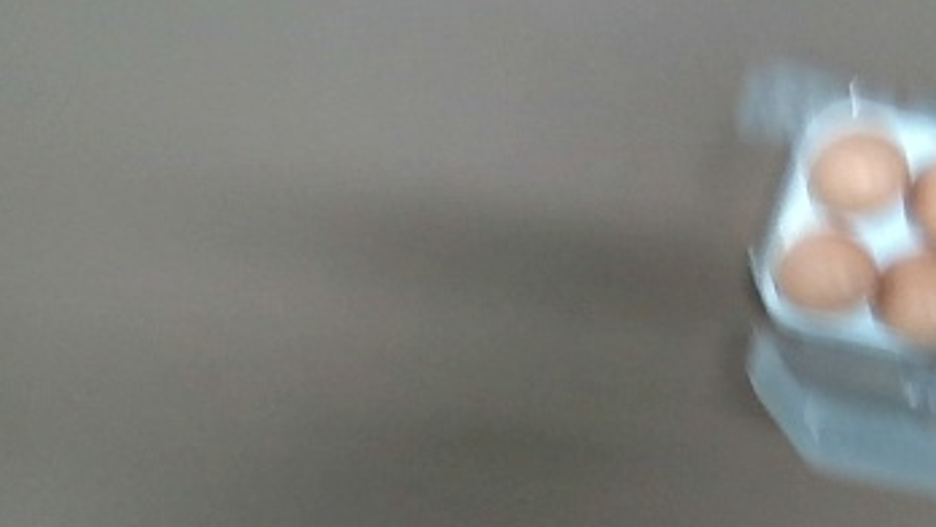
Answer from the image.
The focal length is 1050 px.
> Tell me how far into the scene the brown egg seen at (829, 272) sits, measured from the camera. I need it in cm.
45.1 centimetres.
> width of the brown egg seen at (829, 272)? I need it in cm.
4.3 centimetres.
